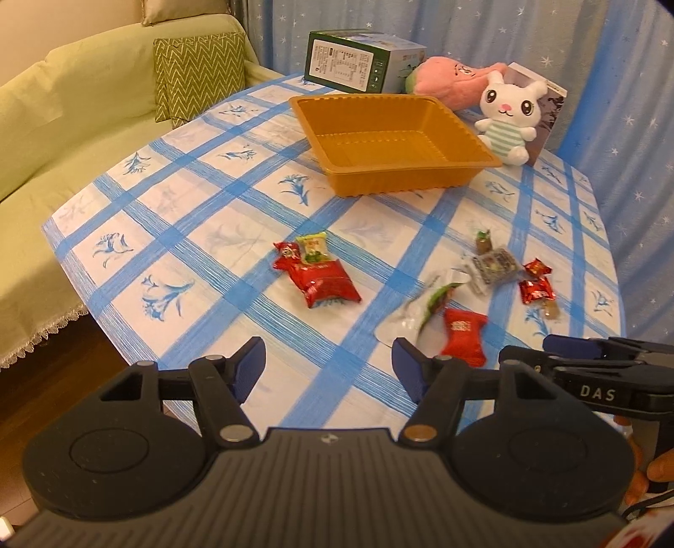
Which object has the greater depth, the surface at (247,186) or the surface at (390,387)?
The surface at (247,186)
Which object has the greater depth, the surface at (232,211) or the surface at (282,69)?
The surface at (282,69)
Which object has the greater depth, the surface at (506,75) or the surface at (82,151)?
The surface at (82,151)
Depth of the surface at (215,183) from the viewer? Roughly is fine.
39 centimeters
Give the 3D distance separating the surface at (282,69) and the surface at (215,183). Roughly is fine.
121 centimeters
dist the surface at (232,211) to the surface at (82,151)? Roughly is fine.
120 centimeters
